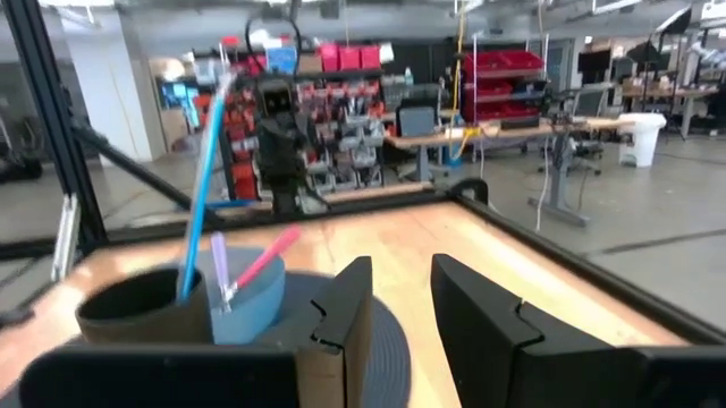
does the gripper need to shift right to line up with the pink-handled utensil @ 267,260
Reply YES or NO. NO
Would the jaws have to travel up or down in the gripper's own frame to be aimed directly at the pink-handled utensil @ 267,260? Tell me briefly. The gripper should go down.
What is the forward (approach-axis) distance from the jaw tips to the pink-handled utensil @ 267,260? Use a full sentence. In the gripper's forward direction, the gap from the tips to the pink-handled utensil @ 267,260 measures 28.7 centimeters.
